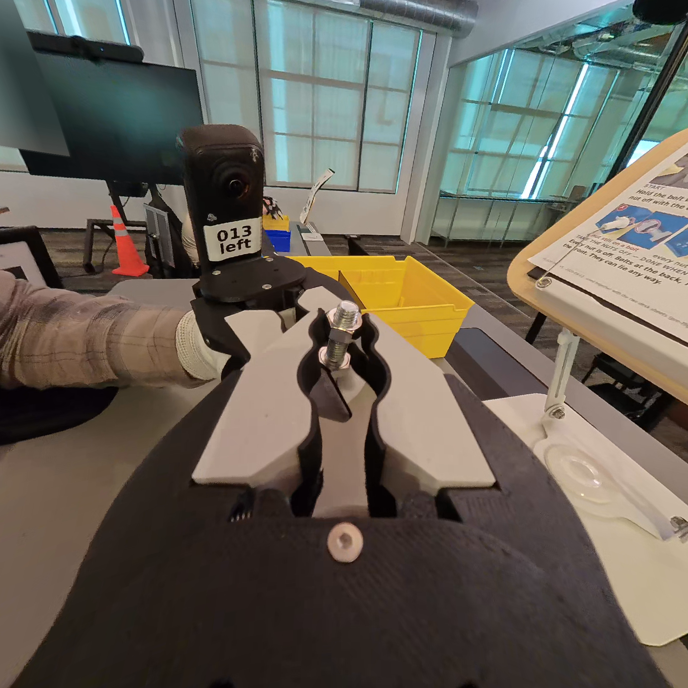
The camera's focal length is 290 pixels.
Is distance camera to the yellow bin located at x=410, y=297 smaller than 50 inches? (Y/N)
Y

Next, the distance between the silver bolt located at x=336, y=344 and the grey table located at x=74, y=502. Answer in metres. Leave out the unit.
0.288

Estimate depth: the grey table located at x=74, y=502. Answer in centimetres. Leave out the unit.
24.7

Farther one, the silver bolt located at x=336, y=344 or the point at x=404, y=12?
point at x=404, y=12

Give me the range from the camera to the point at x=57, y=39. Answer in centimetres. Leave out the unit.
232.9

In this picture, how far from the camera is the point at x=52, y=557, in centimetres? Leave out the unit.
21.4

